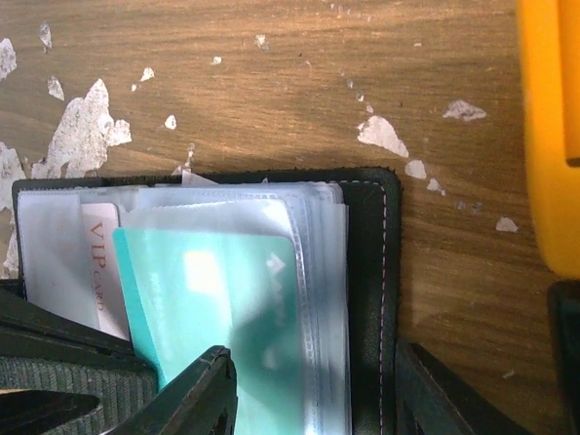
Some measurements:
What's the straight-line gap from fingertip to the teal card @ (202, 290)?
3.5 cm.
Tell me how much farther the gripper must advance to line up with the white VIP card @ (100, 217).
4.3 cm.
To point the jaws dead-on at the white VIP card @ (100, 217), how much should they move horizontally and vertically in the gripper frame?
Left: 7.0 cm, up: 2.2 cm.
